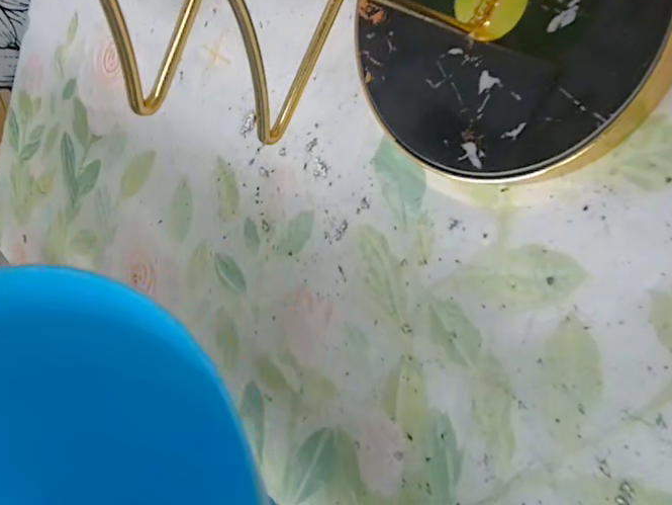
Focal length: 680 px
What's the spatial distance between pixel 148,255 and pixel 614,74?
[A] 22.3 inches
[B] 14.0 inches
B
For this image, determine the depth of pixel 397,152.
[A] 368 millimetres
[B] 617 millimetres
A
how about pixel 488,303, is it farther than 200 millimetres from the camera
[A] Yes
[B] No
A
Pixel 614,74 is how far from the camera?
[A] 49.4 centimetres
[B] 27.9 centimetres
B
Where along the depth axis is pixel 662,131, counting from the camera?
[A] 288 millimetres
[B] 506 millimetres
A
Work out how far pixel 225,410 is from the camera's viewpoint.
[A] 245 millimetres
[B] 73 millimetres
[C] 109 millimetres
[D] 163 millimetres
C
